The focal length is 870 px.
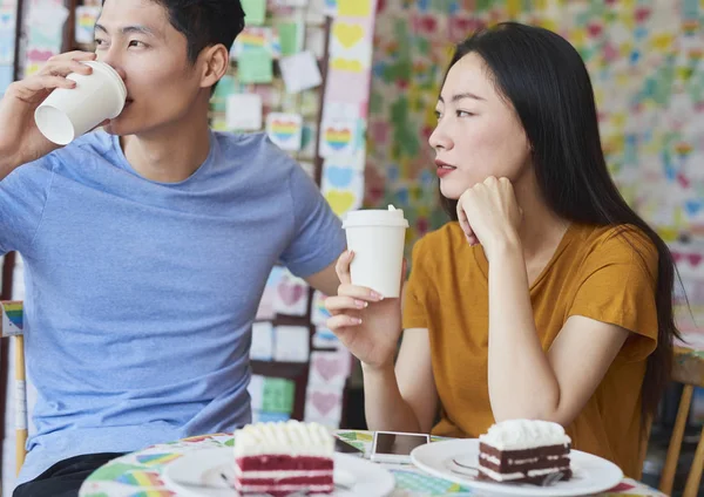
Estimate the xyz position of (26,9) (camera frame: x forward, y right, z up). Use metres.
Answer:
(2.84, -1.06, 0.78)

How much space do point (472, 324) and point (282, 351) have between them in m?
1.42

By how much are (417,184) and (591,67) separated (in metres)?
1.07

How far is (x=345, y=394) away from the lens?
9.63ft

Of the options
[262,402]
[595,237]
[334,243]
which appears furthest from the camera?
[262,402]

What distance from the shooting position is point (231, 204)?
171 centimetres

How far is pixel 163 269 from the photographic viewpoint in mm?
1610

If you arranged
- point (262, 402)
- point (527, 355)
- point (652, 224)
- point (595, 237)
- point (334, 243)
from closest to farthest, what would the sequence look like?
point (527, 355), point (595, 237), point (334, 243), point (262, 402), point (652, 224)

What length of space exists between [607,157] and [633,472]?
9.51 ft

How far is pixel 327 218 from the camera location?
1829 millimetres

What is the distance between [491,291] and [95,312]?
727 millimetres

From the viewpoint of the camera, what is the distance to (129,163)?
1644 mm

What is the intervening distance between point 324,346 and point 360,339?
5.24 ft

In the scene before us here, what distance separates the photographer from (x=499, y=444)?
0.94 metres

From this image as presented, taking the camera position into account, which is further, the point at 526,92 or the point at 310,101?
the point at 310,101

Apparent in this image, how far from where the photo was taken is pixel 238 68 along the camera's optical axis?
2.85 metres

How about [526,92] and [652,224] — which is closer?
[526,92]

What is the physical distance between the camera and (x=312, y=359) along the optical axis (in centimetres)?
292

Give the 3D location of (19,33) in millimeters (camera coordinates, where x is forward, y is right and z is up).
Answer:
(2844, -1090, 705)

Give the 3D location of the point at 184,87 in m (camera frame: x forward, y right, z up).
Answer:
(1.66, -0.32, 0.31)

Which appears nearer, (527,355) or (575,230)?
(527,355)

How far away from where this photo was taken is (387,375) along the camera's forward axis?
1.41m

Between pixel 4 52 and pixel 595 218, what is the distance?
6.93 feet
